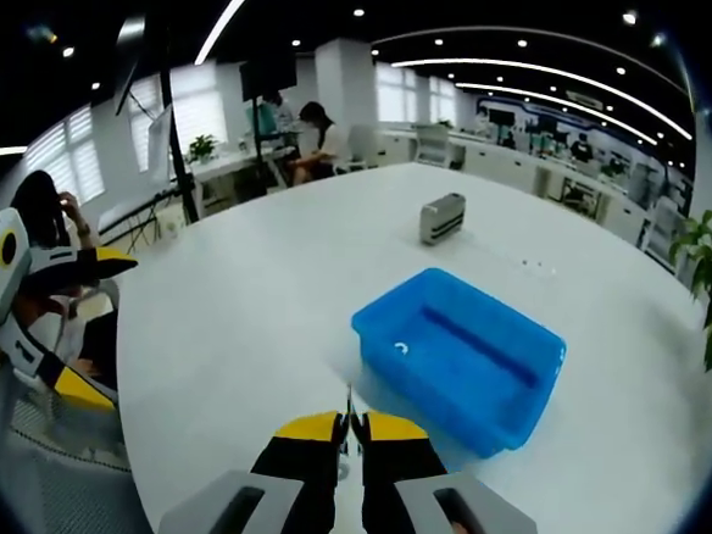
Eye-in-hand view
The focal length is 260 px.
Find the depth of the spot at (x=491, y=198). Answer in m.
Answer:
0.676 metres
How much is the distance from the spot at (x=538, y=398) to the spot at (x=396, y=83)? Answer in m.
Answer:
6.120 metres
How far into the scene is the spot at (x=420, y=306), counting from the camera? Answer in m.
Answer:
0.278 metres
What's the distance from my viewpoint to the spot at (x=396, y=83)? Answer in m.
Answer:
4.581 metres
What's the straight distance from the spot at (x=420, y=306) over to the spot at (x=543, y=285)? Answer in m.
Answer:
0.224 metres
